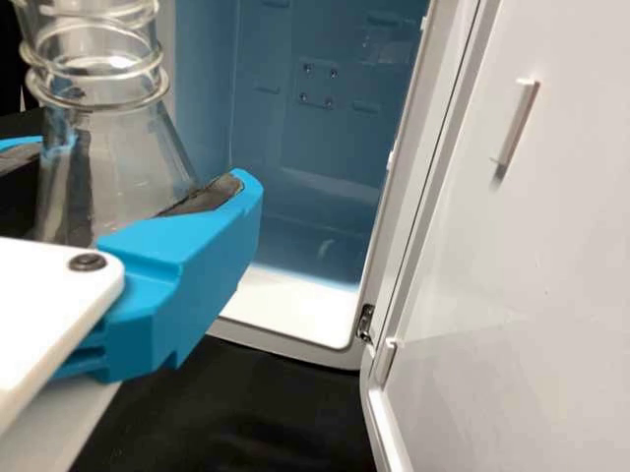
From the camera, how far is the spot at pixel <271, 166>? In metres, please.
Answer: 0.523 metres
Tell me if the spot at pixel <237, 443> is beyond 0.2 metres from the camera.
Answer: yes
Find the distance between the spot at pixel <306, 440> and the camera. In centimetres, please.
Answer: 30.6 centimetres
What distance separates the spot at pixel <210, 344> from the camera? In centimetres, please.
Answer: 37.8 centimetres
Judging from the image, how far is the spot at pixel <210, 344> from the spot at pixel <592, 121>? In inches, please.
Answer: 12.8 inches
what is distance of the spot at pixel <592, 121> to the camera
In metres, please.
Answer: 0.139 metres
